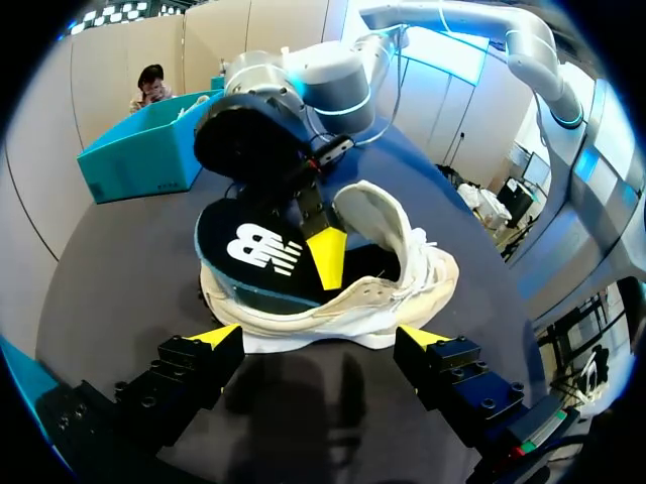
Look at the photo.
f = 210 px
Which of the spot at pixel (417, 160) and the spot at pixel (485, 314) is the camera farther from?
spot at pixel (417, 160)
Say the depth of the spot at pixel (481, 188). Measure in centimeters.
220.0
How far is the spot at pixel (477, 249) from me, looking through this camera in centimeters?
34.6
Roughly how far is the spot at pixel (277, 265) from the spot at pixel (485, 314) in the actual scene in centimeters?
32.7
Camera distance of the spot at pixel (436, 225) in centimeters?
36.9
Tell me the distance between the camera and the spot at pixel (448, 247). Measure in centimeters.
33.5
